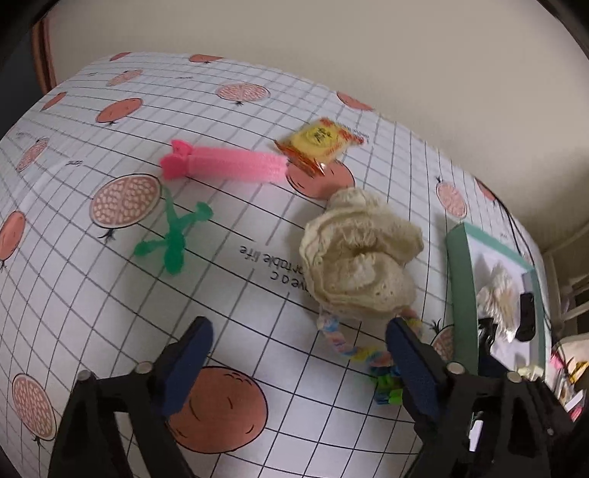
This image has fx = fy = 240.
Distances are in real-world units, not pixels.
- range the spot at pixel column 270, row 98 to the spot at pixel column 428, row 293: 11.9 inches
- distance the spot at pixel column 464, row 245 to the cloth at column 360, row 257: 5.8 inches
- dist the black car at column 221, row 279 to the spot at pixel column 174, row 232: No black car in this image
